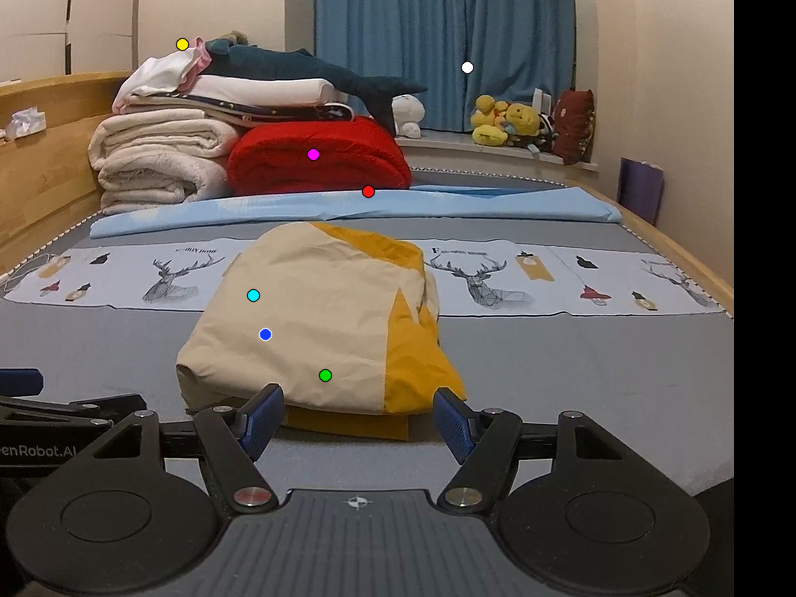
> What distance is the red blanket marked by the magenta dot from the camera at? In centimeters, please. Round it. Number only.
102
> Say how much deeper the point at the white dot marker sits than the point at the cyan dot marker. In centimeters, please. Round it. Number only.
142
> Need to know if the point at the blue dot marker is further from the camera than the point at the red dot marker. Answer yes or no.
no
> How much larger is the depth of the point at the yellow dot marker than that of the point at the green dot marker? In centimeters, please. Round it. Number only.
91
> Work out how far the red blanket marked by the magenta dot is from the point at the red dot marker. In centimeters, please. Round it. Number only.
20
